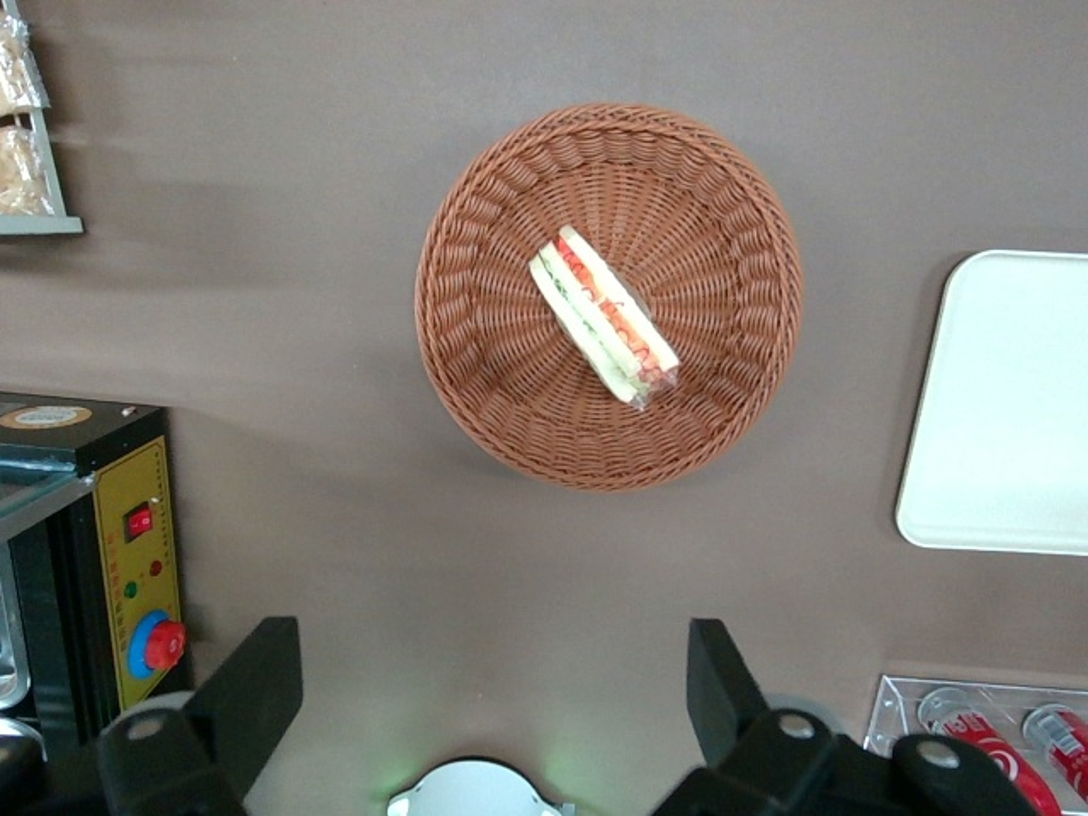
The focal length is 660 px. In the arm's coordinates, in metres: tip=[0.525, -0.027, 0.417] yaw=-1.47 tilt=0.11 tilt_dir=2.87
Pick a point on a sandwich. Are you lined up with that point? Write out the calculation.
Sandwich: pixel (604, 317)
Going straight down, the gripper lands at: (549, 352)
Offset right in the picture ≈ 0.042 m
Offset up in the picture ≈ 0.038 m
Picture right, in the arm's axes = (cos(yaw), sin(yaw)) = (cos(-1.47), sin(-1.47)) = (0.101, -0.995)
Picture up, in the arm's axes = (-sin(yaw), cos(yaw)) = (0.995, 0.101)
Move = offset right · picture right + offset up · picture up = 0.042 · (0.101, -0.995) + 0.038 · (0.995, 0.101) = (0.042, -0.038) m
Target = tip + move = (0.525, -0.027) + (0.042, -0.038) = (0.567, -0.065) m
Length of the move = √(0.042² + (-0.038)²) = 0.057 m
Lined up (within 0.02 m)? 0.057 ≥ 0.02, so no
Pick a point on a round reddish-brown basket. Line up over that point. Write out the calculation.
Round reddish-brown basket: pixel (493, 407)
Going straight down, the gripper lands at: (549, 352)
Offset right in the picture ≈ -0.047 m
Offset up in the picture ≈ -0.044 m
Picture right, in the arm's axes = (cos(yaw), sin(yaw)) = (cos(-1.47), sin(-1.47)) = (0.101, -0.995)
Picture up, in the arm's axes = (-sin(yaw), cos(yaw)) = (0.995, 0.101)
Move = offset right · picture right + offset up · picture up = -0.047 · (0.101, -0.995) + (-0.044) · (0.995, 0.101) = (-0.049, 0.042) m
Target = tip + move = (0.525, -0.027) + (-0.049, 0.042) = (0.476, 0.015) m
Length of the move = √((-0.049)² + 0.042²) = 0.065 m
Lined up to begin with (within 0.02 m)? 0.065 ≥ 0.02, so no
